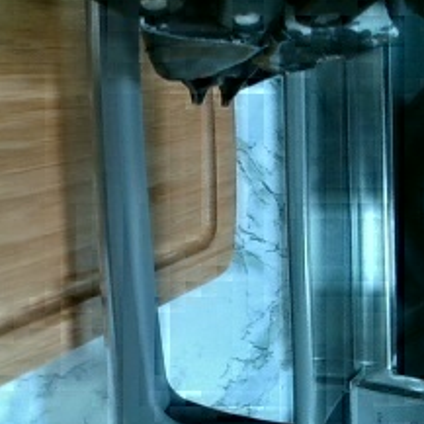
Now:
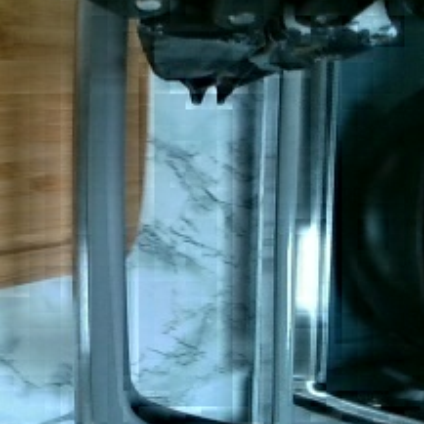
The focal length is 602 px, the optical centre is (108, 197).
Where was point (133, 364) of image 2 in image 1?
[222, 377]
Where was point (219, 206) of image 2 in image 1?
[274, 198]
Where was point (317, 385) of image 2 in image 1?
[393, 370]
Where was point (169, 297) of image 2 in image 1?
[243, 300]
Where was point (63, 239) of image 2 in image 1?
[178, 253]
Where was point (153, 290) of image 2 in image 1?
[231, 294]
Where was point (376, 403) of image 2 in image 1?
out of view
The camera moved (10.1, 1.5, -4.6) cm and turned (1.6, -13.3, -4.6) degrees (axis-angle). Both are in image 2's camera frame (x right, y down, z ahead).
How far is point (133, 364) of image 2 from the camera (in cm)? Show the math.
Same point in image 1: (222, 377)
Lens distortion: small
With the camera's turn undone = (222, 377) rotated by (-1.6, 13.3, 4.6) degrees = (361, 425)
Disparity in x = 361 - 133 = 228 px
Pixels from centre = 361 - 108 = 253 px
Depth = (focal length × move right - pixels from centre × move ahead) / disparity = (602 × 10.1 - 253 × (-4.6)) / 228 = (6080.2 - (-1163.8)) / 228 = 7244 / 228 = 31.8 cm
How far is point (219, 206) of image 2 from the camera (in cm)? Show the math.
Same point in image 1: (274, 198)
Lens distortion: small
With the camera's turn undone = (274, 198) rotated by (-1.6, 13.3, 4.6) degrees = (436, 236)
Disparity in x = 436 - 219 = 217 px
Pixels from centre = 436 - 108 = 328 px
Depth = (focal length × move right - pixels from centre × move ahead) / disparity = (602 × 10.1 - 328 × (-4.6)) / 217 = (6080.2 - (-1508.8)) / 217 = 7589 / 217 = 35.0 cm
